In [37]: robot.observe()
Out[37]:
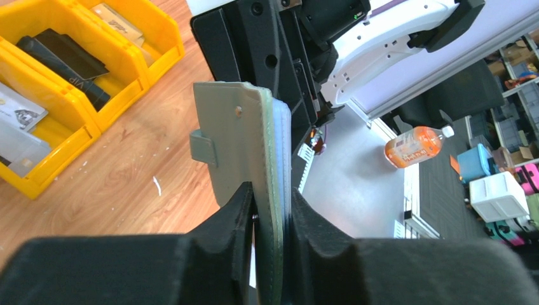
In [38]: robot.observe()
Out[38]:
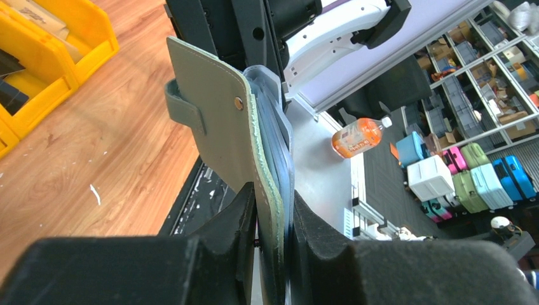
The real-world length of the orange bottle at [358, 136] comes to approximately two hundred seven millimetres.
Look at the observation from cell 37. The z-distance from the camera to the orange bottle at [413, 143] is eight hundred fifty-two millimetres.
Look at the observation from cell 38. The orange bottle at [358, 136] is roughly one hundred five millimetres across.
